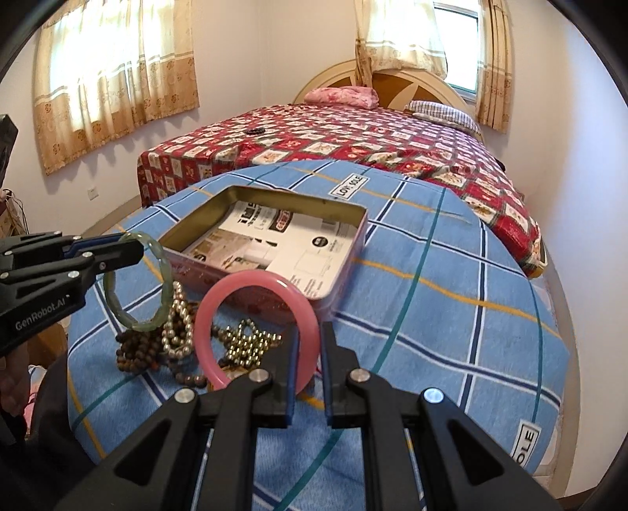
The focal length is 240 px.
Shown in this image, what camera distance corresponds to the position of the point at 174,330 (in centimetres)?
17.9

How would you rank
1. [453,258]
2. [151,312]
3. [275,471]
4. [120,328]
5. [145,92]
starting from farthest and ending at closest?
[145,92] → [453,258] → [151,312] → [120,328] → [275,471]

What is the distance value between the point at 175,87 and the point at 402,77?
2.03m

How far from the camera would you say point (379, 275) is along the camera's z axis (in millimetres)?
246

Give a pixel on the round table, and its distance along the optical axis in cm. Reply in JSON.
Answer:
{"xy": [451, 295], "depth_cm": 21.6}

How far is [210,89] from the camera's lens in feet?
5.76

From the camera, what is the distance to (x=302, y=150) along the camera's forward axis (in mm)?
589

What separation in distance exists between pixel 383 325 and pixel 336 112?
1.60 m

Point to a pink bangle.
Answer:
[251, 287]

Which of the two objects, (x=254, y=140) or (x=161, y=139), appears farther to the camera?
(x=161, y=139)

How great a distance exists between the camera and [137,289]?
0.750 feet

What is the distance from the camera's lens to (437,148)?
740 mm

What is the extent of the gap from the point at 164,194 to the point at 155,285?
3.188 feet

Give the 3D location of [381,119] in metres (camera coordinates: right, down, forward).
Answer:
(0.453, -0.898, 1.204)

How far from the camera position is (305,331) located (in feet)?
0.39

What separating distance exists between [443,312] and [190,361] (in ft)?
0.76

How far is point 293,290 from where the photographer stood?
0.13m

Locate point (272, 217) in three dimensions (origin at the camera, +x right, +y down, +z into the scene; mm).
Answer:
(-47, -69, 324)

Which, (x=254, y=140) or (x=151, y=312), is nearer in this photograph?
(x=151, y=312)
